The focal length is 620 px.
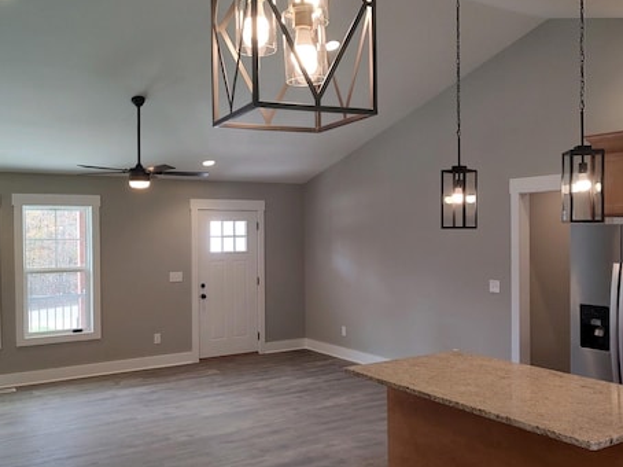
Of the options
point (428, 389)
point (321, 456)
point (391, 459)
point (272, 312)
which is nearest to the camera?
point (428, 389)

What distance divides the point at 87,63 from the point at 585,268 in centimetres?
390

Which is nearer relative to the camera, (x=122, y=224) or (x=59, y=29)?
(x=59, y=29)

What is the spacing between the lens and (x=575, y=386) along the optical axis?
3036 mm

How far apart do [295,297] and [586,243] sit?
5053 mm

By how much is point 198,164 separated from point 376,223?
7.35ft

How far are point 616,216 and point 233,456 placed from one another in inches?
130

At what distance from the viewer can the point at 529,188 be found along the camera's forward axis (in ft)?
18.4

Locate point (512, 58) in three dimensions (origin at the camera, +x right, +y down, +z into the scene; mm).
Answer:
(1830, -1596, 5742)

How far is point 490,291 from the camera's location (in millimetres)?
5957

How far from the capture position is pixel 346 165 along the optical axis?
26.1 feet

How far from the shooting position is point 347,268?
7.99 metres

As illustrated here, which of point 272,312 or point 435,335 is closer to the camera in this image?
point 435,335

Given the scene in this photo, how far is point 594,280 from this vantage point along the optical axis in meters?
4.29

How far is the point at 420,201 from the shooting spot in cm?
679

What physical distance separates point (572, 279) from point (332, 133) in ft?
11.0

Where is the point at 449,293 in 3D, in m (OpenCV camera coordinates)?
(1.41, 0.61, 6.43)

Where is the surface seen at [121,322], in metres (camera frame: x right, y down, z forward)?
(-2.32, 1.08, 7.47)

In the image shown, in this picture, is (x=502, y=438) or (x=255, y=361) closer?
(x=502, y=438)

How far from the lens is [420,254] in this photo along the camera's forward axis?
6.79 meters

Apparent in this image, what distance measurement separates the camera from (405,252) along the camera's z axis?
7.00 m

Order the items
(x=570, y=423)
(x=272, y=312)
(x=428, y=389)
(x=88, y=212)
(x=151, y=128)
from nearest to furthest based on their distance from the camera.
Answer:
(x=570, y=423) < (x=428, y=389) < (x=151, y=128) < (x=88, y=212) < (x=272, y=312)

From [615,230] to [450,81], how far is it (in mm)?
2640
